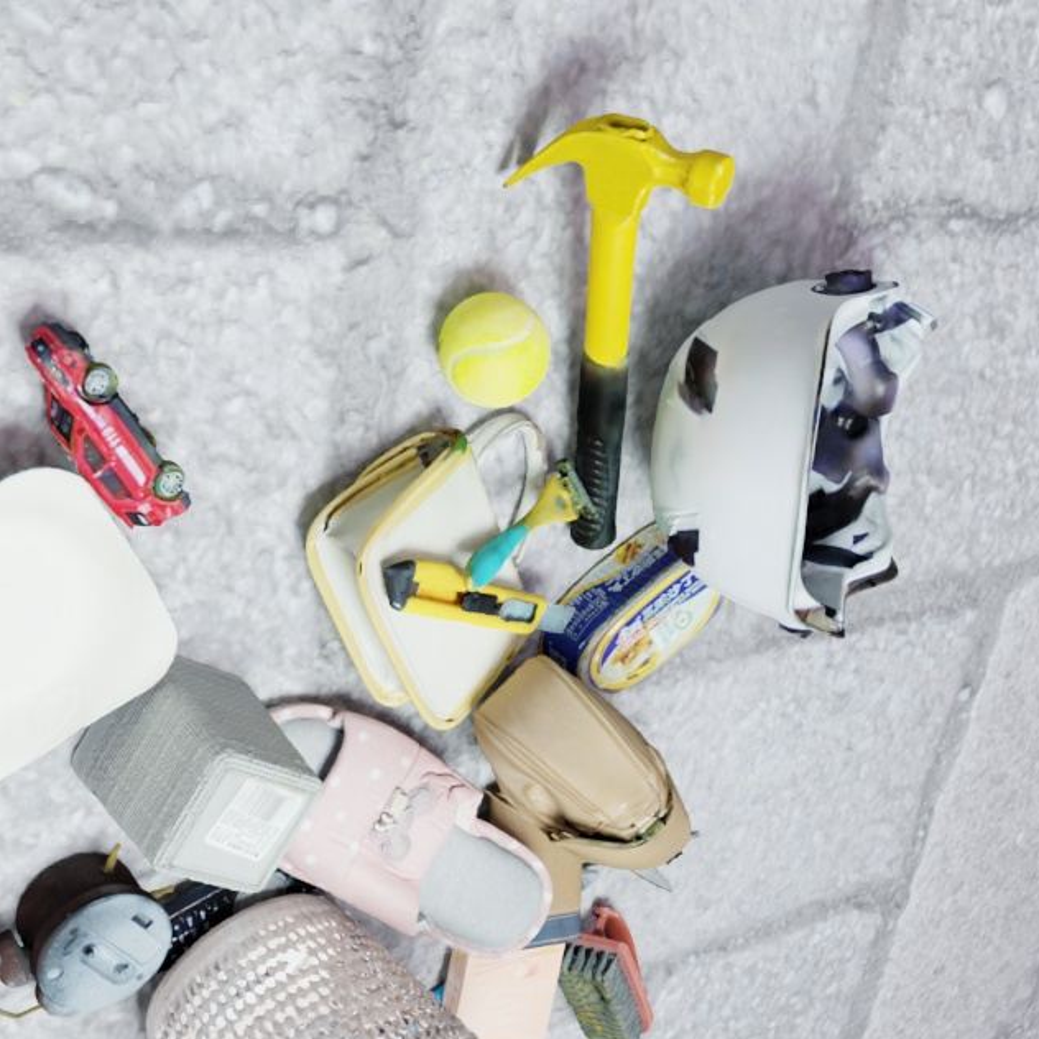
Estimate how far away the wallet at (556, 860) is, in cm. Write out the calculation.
Opposite edges: (494, 782), (547, 945)
Physical span parallel to the image plane ≈ 12.5 cm
Apparent span = √((547 − 494)² + (945 − 782)²) = 171 px
Focal length ≈ 1510 px
Depth = focal length × physical span ÷ apparent span = 1510 × 12.5 ÷ 171 = 110.4 cm
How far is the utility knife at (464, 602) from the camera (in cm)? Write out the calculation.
Opposite edges: (382, 579), (572, 615)
Physical span parallel to the image plane ≈ 11.7 cm
Apparent span = √((572 − 382)² + (615 − 579)²) = 193 px
Depth = focal length × physical span ÷ apparent span = 1510 × 11.7 ÷ 193 = 91.5 cm
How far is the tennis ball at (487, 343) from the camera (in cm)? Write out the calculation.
Opposite edges: (493, 291), (493, 409)
Physical span parallel to the image plane ≈ 6.8 cm
Apparent span = 409 − 291 = 118 px
Depth = focal length × physical span ÷ apparent span = 1510 × 6.8 ÷ 118 = 87.0 cm
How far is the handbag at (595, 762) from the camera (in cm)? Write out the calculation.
Opposite edges: (490, 693), (666, 864)
Physical span parallel to the image plane ≈ 16.2 cm
Apparent span = √((666 − 490)² + (864 − 693)²) = 245 px
Depth = focal length × physical span ÷ apparent span = 1510 × 16.2 ÷ 245 = 99.8 cm
